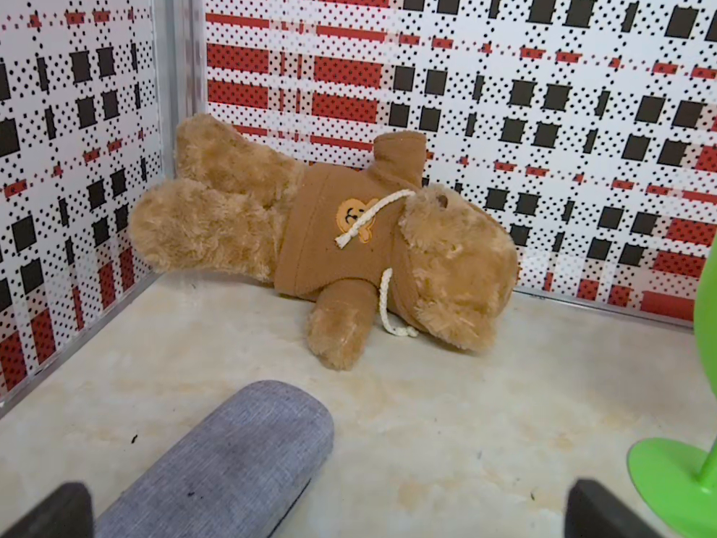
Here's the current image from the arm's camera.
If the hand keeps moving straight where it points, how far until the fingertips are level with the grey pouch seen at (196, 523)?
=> about 7.3cm
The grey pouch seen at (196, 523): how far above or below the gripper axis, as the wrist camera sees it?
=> down: 11.4cm
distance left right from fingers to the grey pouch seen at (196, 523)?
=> left: 5.6cm
